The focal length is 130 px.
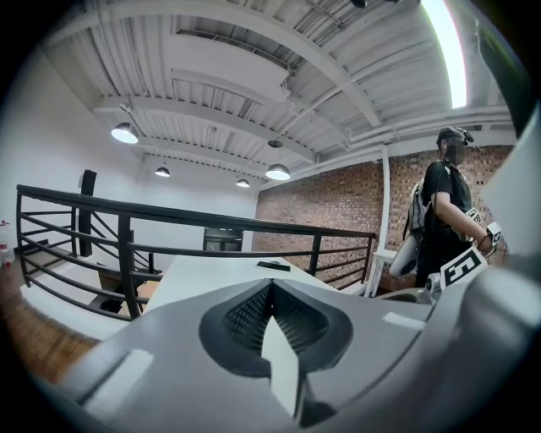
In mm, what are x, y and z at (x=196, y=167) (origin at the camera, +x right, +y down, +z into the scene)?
(-3183, -2079, 4877)

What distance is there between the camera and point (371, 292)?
4.876ft

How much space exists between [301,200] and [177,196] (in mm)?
4867

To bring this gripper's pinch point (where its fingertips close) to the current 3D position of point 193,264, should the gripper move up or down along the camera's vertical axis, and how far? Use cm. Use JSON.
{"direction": "down", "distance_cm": 16.2}

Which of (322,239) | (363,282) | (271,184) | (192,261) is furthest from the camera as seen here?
(271,184)

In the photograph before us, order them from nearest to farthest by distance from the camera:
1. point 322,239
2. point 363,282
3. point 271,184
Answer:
point 363,282, point 322,239, point 271,184

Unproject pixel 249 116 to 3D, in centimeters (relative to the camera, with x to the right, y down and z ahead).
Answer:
(-42.2, -206.0, 222.4)

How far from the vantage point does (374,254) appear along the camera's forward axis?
1.234 metres

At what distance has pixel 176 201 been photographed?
4.582 metres

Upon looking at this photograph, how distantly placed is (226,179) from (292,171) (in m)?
3.081

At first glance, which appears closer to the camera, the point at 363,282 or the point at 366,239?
the point at 363,282

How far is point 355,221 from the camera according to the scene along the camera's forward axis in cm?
224.4

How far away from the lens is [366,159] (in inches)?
81.40

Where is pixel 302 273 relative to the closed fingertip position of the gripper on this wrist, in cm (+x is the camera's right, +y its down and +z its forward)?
(14.2, 21.8, 44.8)

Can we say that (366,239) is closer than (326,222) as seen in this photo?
Yes

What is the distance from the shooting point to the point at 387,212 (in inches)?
64.16

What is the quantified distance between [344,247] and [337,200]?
1.049 meters

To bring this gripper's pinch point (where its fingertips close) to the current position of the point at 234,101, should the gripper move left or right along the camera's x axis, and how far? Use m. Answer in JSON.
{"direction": "left", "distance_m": 0.666}

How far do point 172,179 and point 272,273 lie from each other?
19.511ft

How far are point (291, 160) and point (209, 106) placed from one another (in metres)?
2.857

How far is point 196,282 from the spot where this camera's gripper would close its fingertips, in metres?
0.394

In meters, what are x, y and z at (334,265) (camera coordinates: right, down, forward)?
(0.715, 0.560, 1.283)

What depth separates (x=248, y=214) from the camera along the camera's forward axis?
6.127 metres

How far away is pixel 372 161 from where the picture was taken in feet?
6.524

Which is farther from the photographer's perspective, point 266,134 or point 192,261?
point 266,134

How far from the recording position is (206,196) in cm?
518.1

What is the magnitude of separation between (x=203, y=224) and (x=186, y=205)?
5174 mm
